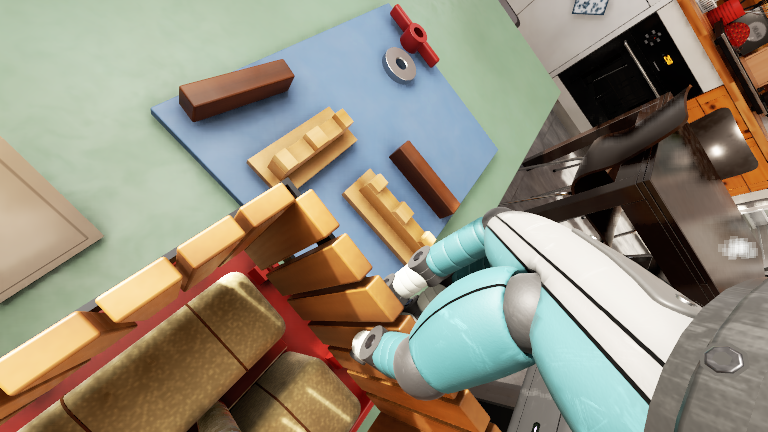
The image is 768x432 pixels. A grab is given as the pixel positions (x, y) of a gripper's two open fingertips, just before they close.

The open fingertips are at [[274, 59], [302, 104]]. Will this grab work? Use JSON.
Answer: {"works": false, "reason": "off_balance"}

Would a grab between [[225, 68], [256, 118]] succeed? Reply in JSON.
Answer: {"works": true}

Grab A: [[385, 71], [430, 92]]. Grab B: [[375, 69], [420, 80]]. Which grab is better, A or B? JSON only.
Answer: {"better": "B", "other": "slips"}

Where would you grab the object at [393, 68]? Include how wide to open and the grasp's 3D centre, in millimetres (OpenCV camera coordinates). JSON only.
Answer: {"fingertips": [[379, 48], [415, 86]], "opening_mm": 79, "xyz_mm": [22, -233, 502]}

